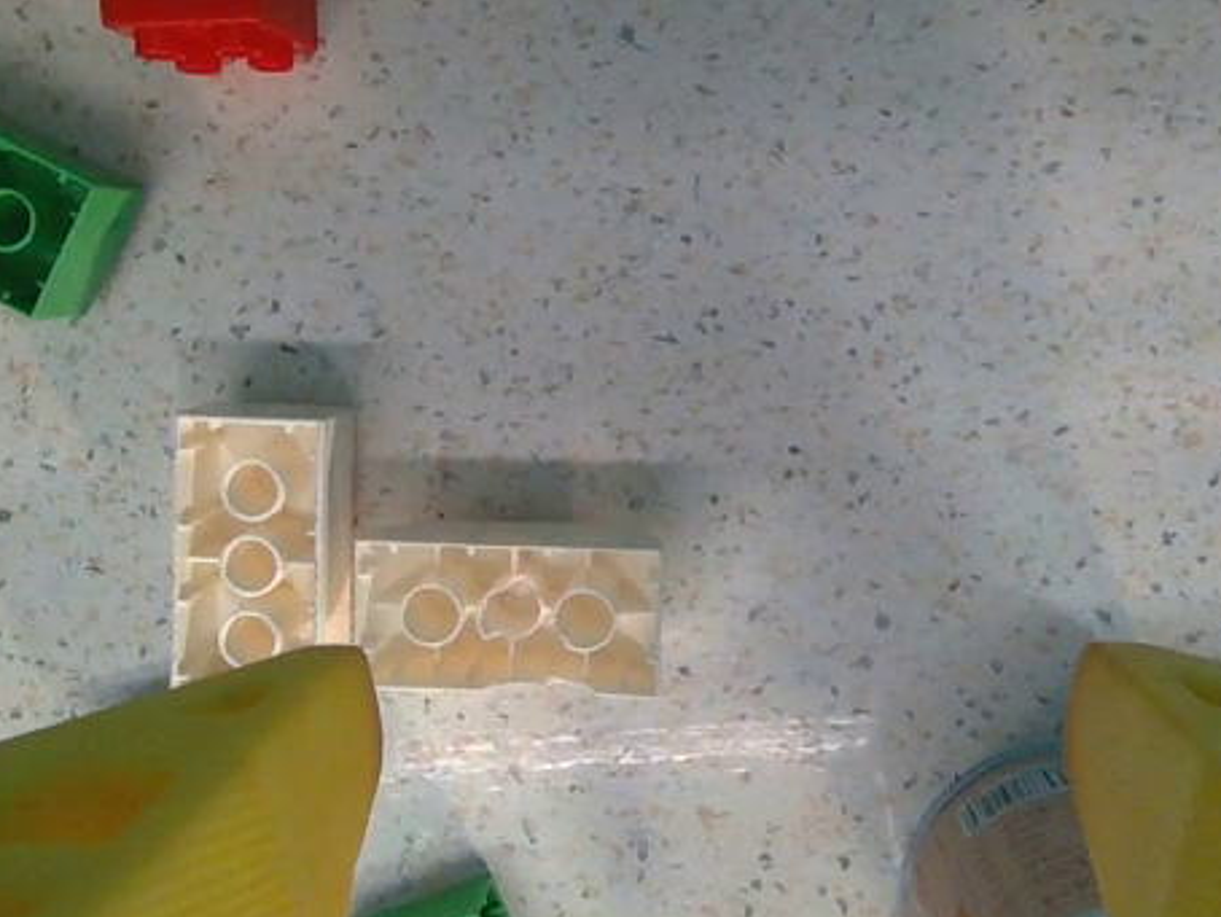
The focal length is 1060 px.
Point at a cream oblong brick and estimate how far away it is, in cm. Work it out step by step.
Location: (262, 471)
Edges: (176, 544), (350, 544)
Apparent span = 350 - 176 = 174 px
Real span ≈ 3.5 cm
Distance from the camera = focal length × real span / apparent span = 1060 × 3.5 / 174 = 21.3 cm
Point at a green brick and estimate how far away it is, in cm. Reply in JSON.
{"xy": [17, 219], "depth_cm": 22.4}
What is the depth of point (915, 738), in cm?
24.1
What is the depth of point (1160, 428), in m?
0.237
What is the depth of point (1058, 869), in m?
0.195
